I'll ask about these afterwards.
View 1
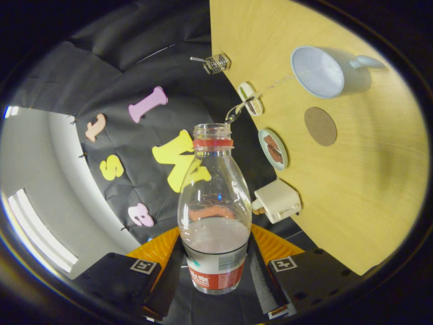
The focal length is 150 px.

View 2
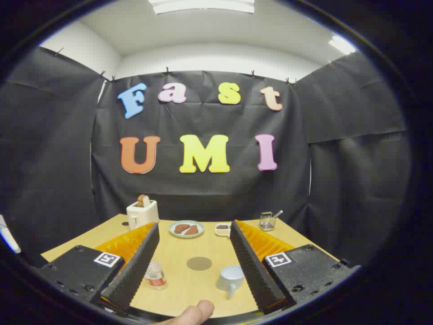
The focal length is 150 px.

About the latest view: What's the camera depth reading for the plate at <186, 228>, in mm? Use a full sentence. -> The camera sees the plate at <186, 228> at a depth of 755 millimeters.
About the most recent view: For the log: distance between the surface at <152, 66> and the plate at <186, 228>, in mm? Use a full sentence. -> The surface at <152, 66> and the plate at <186, 228> sit about 1684 millimeters from each other.
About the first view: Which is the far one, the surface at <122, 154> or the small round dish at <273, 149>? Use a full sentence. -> Of the two, the surface at <122, 154> and the small round dish at <273, 149>, the farther is the surface at <122, 154>.
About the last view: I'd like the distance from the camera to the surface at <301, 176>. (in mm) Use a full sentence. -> Measured from the camera, the surface at <301, 176> is 1048 millimeters away.
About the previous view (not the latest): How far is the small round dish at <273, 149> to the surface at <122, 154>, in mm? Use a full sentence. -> From the small round dish at <273, 149> to the surface at <122, 154> it is 906 millimeters.
